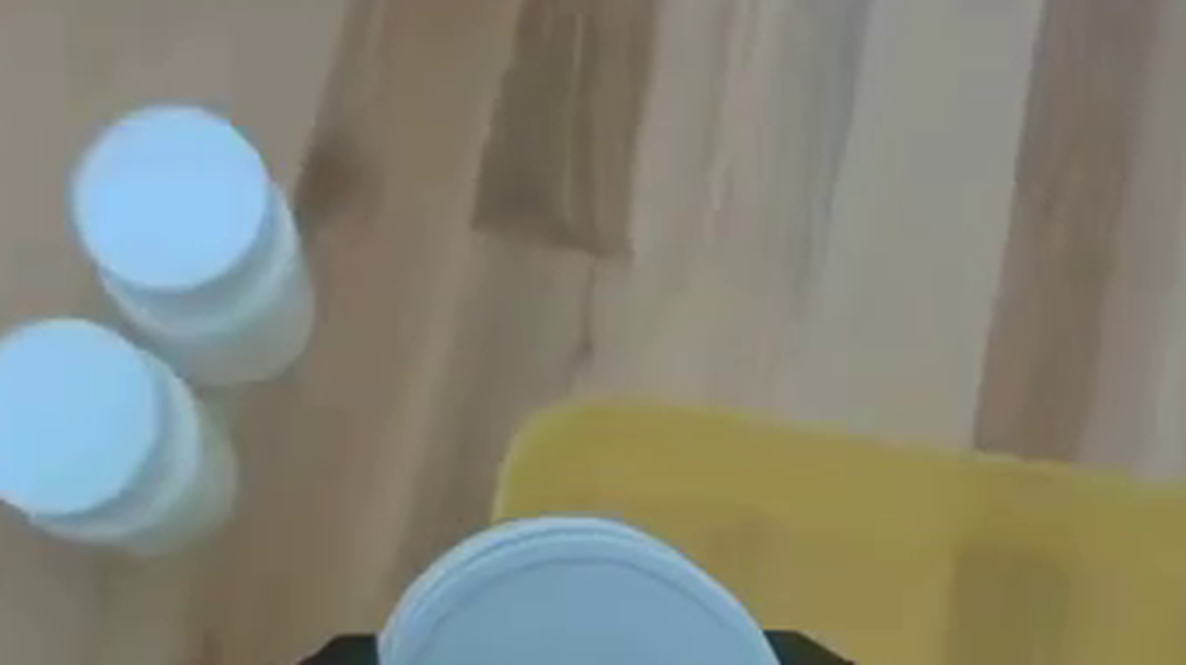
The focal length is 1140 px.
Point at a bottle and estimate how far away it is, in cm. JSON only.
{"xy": [187, 229], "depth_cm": 20.8}
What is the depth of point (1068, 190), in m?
0.289
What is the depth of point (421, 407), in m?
0.277
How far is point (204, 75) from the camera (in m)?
0.288
